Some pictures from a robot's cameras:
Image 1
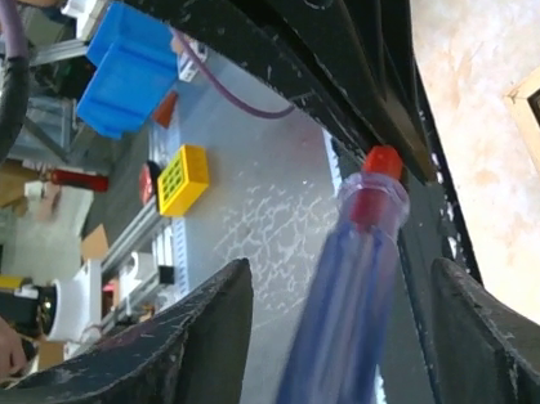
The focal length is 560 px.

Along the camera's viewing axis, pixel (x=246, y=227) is 70 cm out.
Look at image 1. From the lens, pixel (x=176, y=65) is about 95 cm away.
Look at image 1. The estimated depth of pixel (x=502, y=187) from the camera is 39 cm.
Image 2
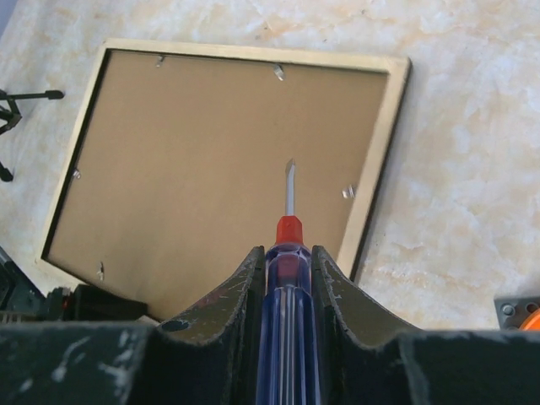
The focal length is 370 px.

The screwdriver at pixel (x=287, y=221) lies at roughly 17 cm from the camera.
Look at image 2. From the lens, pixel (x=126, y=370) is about 3 cm away.
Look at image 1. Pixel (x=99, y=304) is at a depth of 108 cm.
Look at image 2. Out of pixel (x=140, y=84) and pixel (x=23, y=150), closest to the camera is pixel (x=140, y=84).
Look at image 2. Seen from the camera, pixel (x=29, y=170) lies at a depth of 61 cm.
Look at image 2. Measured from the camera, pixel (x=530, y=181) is 28 cm away.
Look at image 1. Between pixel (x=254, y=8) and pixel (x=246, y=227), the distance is 55 cm.
